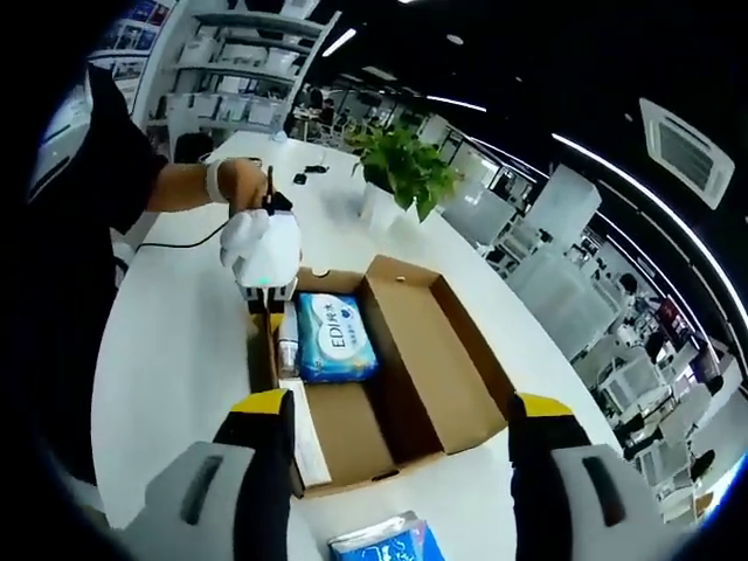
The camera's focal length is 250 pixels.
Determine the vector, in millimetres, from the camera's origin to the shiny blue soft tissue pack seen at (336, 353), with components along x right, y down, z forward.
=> (-68, 85, 295)
